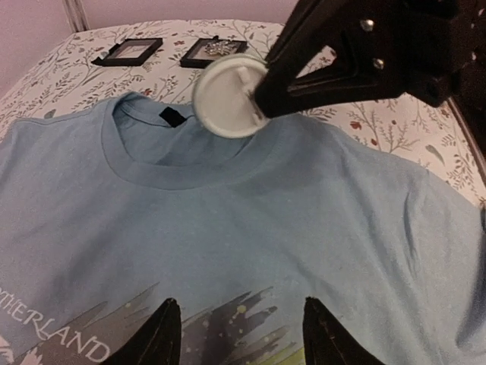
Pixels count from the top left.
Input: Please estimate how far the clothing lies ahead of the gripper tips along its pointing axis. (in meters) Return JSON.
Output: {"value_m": 0.086}
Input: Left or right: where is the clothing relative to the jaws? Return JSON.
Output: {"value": "left"}
